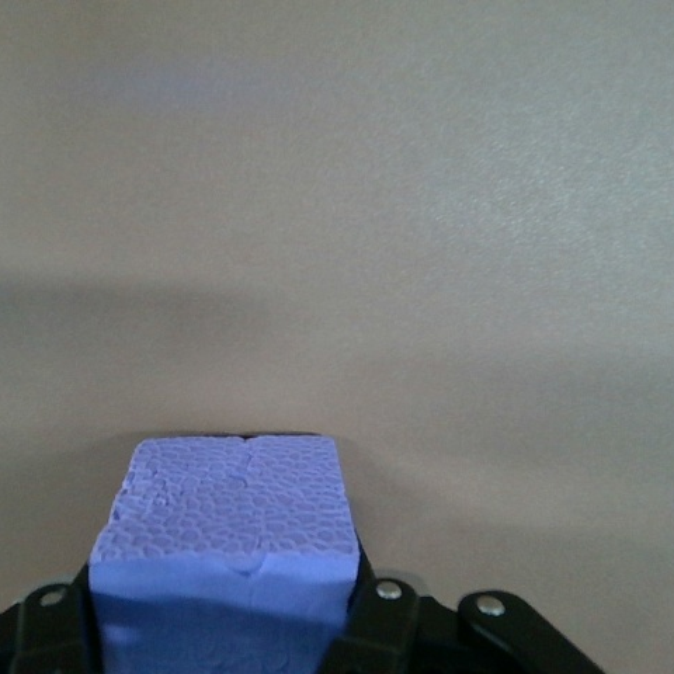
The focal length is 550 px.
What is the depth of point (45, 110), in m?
0.16
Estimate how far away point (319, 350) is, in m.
0.17
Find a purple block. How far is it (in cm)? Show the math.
Position in the image: (225, 560)
Endpoints: (91, 554), (358, 554)
Size in pixels = 358 − 91 = 267 px
Real size ≈ 5.4 cm
Depth = focal length × real size / size in pixels = 550 × 5.4 / 267 = 11.1 cm
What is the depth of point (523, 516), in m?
0.17
